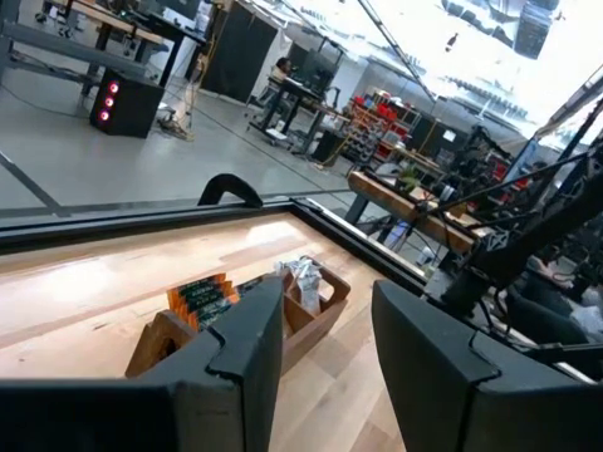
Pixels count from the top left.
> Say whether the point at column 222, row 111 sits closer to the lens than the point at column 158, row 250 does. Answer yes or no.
No
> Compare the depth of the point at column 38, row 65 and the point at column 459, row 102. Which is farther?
point at column 459, row 102
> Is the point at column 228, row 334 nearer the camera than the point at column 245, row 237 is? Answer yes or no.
Yes
